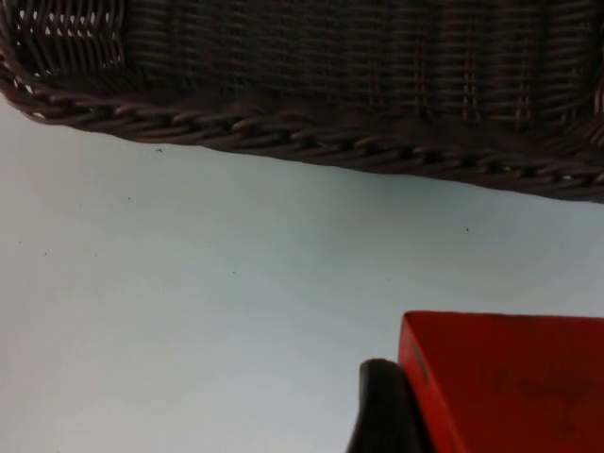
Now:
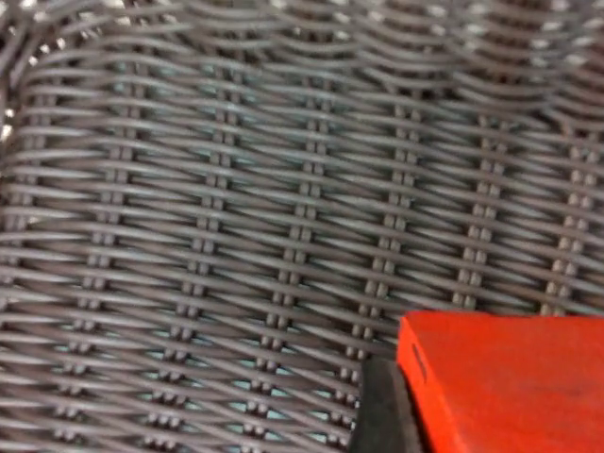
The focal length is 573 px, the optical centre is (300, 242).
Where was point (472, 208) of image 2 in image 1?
out of view
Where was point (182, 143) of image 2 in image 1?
out of view
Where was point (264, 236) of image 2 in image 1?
out of view
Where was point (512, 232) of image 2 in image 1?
out of view
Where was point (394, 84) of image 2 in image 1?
out of view
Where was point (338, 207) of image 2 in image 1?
out of view
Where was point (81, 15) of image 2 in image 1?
out of view
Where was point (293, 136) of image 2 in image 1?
out of view
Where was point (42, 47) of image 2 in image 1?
out of view
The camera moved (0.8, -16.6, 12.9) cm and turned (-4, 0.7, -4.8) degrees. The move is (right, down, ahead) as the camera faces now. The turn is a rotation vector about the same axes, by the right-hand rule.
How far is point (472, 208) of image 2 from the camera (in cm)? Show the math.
In image 1: out of view, so can't triangulate
Depth ≈ 14.0 cm
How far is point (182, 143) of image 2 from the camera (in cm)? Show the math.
In image 1: out of view, so can't triangulate
Depth ≈ 14.3 cm
